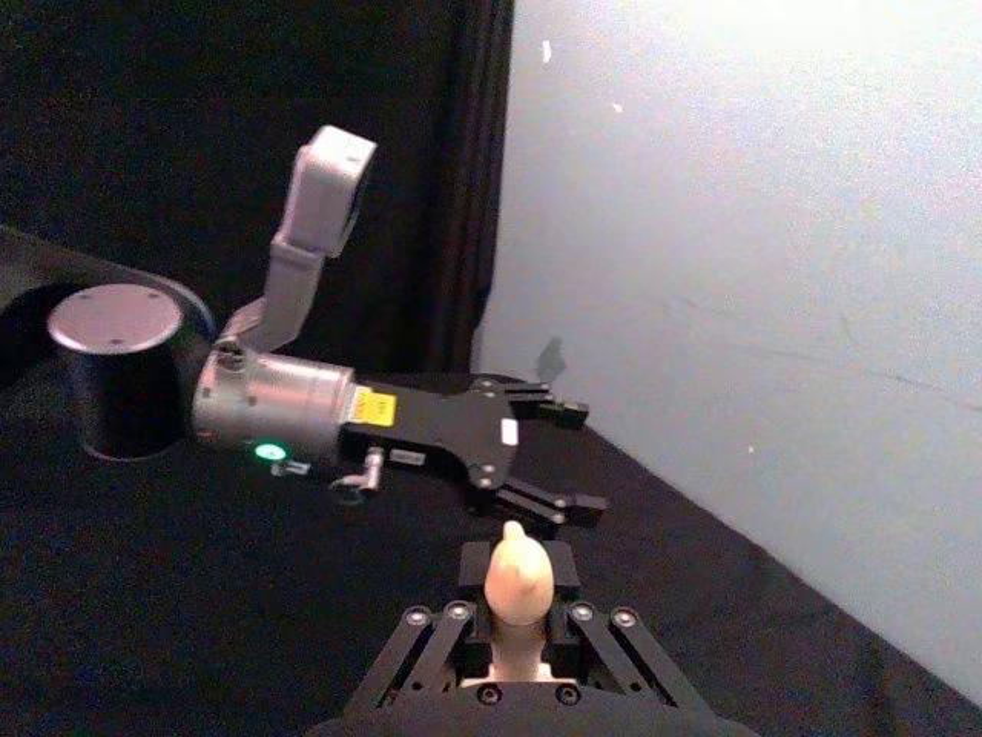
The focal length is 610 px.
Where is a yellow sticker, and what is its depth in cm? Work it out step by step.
Position in the image: (373, 407)
Edge pixels: (354, 404), (395, 409)
Apparent span = √((395 − 354)² + (409 − 404)²) = 41 px
Actual span ≈ 2.3 cm
Depth = focal length × actual span ÷ apparent span = 610 × 2.3 ÷ 41 = 34.2 cm
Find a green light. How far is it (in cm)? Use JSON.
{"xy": [267, 452], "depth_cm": 32.6}
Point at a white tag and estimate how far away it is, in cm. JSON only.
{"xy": [510, 426], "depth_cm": 35.1}
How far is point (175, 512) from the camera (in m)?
0.455
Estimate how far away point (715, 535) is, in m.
0.530
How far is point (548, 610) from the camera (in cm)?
13.8
